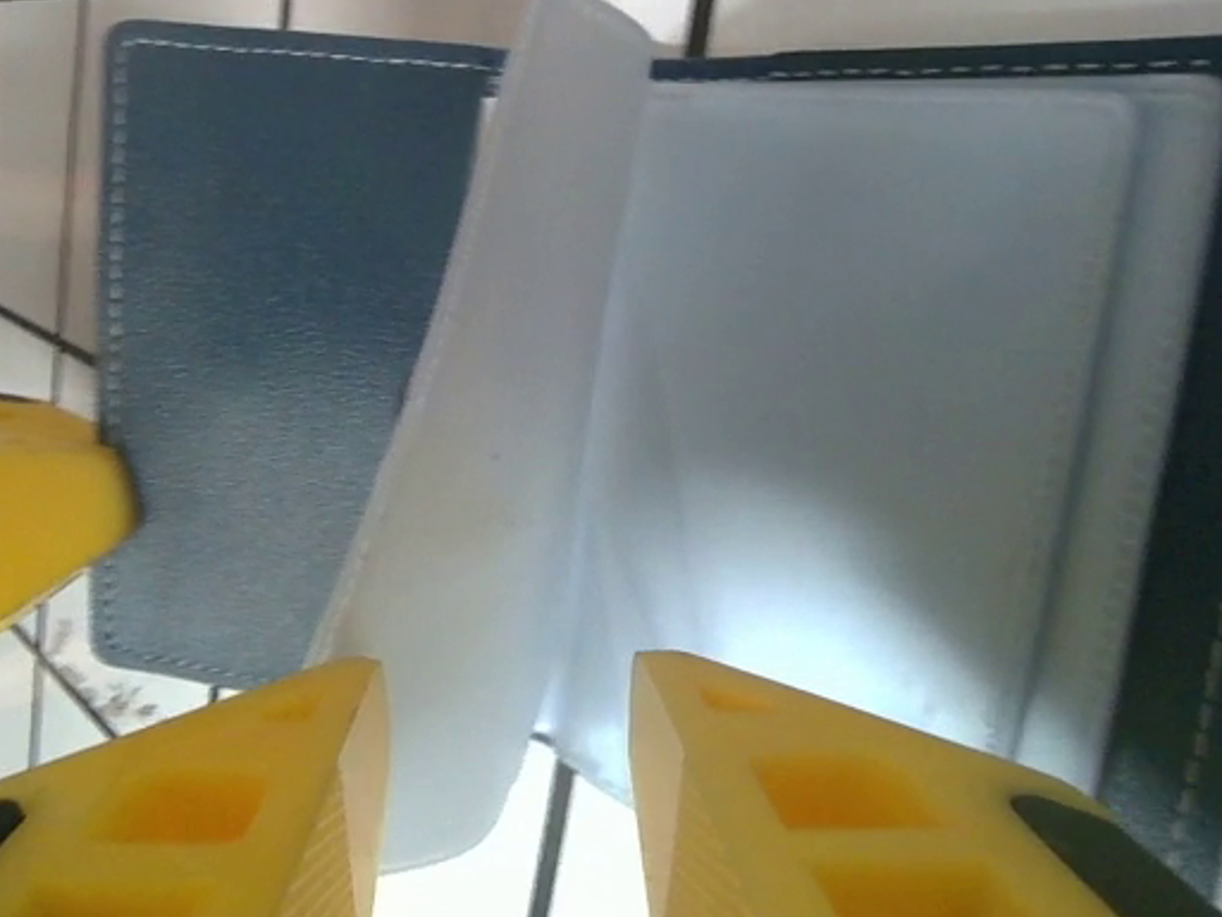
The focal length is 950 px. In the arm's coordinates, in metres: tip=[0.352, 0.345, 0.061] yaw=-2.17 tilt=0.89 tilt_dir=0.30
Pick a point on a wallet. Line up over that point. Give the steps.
Wallet: pixel (819, 371)
Going straight down, the gripper lands at: (746, 620)
Gap right in the picture ~ 0.013 m
Gap up in the picture ~ 0.033 m
Picture right, in the arm's axes = (cos(yaw), sin(yaw)) = (cos(-2.17), sin(-2.17)) = (-0.564, -0.826)
Picture up, in the arm's axes = (-sin(yaw), cos(yaw)) = (0.826, -0.564)
Move = gap right * picture right + gap up * picture up = 0.013 * (-0.564, -0.826) + 0.033 * (0.826, -0.564) = (0.020, -0.029) m
Target = tip + move = (0.352, 0.345) + (0.020, -0.029) = (0.372, 0.316) m
Length of the move = sqrt(0.020**2 + (-0.029)**2) = 0.035 m
Lined up already (within 0.02 m)? 0.035 >= 0.02, so no
